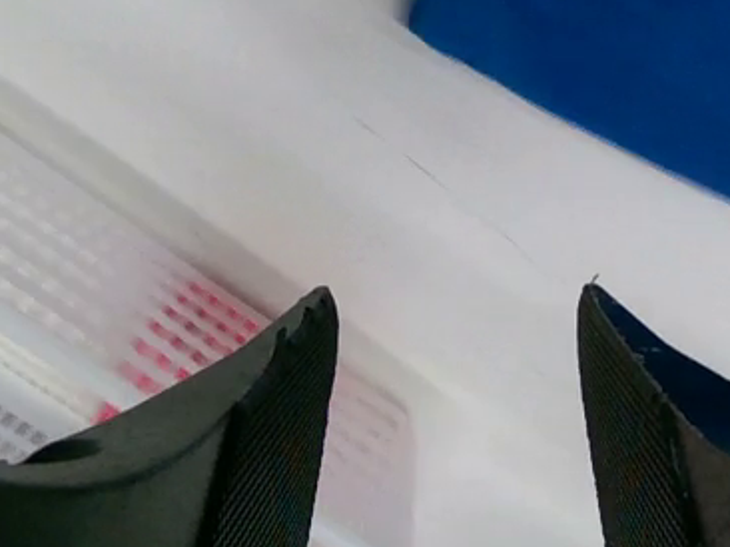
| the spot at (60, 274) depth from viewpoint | 33.7 cm. |
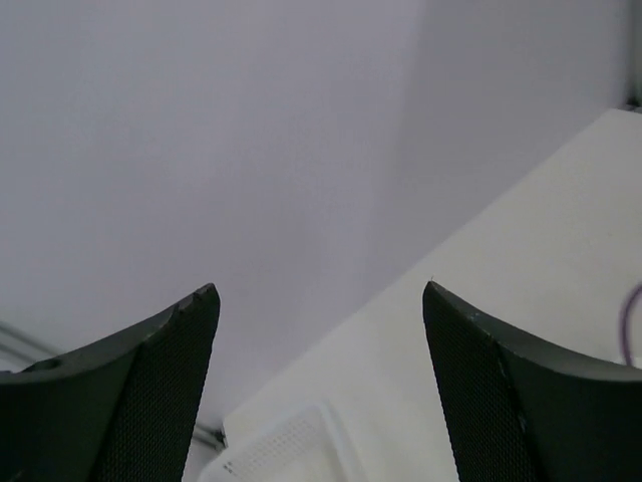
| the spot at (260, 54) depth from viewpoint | 50.8 cm. |
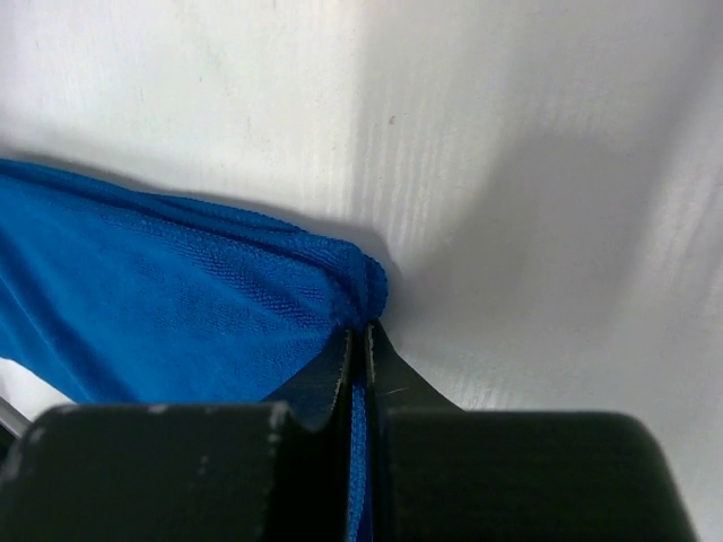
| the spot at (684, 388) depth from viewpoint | 10.4 cm. |
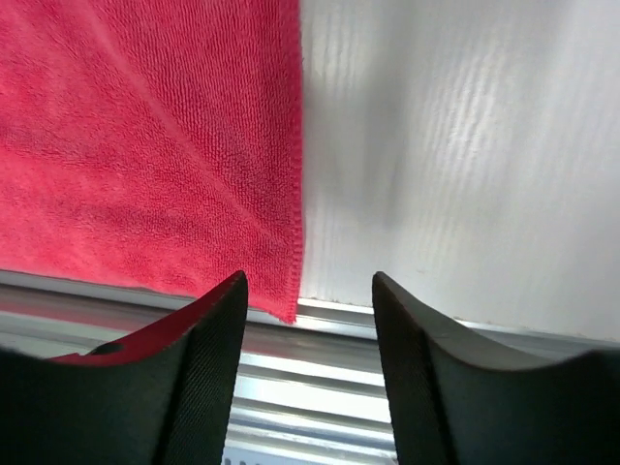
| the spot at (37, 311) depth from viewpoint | 23.9 cm. |
